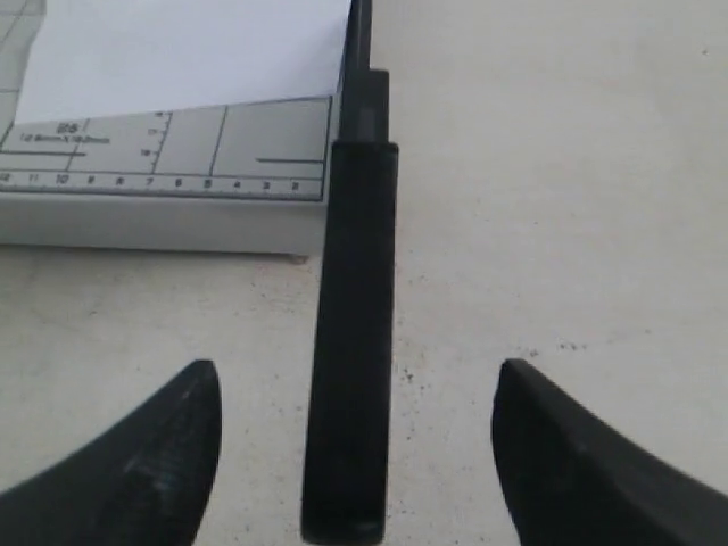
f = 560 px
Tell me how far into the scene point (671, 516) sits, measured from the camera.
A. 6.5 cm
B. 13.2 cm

A

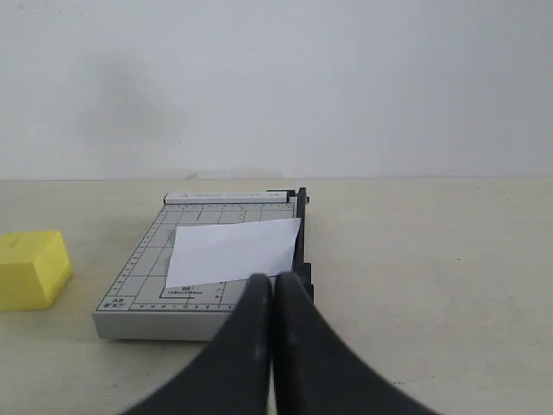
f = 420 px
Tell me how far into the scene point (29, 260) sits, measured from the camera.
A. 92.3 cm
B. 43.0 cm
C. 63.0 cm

B

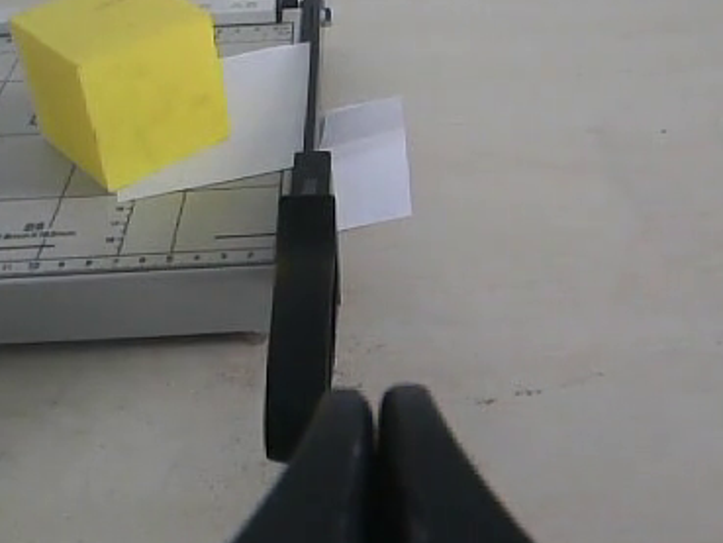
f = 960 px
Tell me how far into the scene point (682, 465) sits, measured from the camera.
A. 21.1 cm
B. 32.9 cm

B

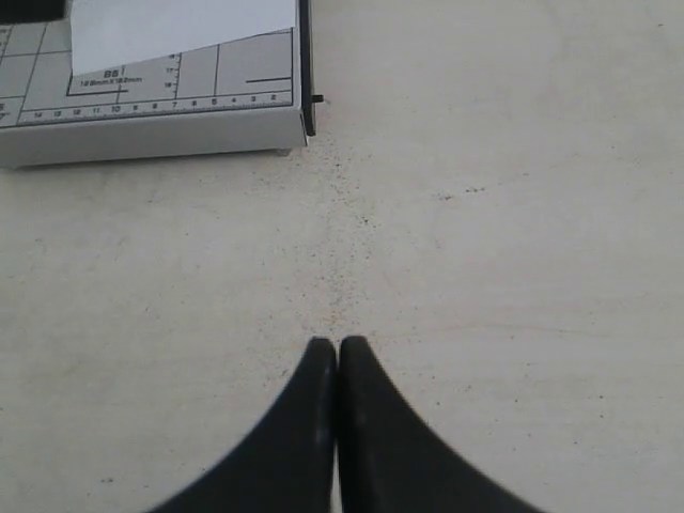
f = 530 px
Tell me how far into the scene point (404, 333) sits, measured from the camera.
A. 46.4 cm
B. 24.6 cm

B

